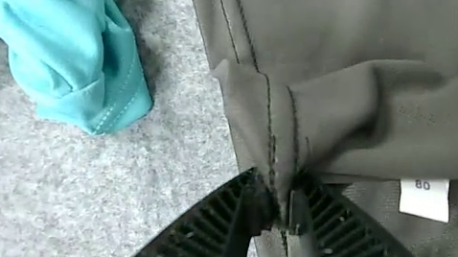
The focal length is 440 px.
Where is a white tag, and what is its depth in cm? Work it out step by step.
Position in the image: (424, 198)
Edge pixels: (400, 200), (447, 200)
Size in the image = 447 − 400 = 47 px
Real size ≈ 1.7 cm
Depth = focal length × real size ÷ size in the image = 440 × 1.7 ÷ 47 = 15.9 cm
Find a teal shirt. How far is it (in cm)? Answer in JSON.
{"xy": [65, 31], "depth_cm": 15.4}
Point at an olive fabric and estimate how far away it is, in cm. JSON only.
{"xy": [401, 31], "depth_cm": 16.2}
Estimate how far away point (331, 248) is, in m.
0.095
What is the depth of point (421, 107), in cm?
15.6
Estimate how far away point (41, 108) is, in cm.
16.3
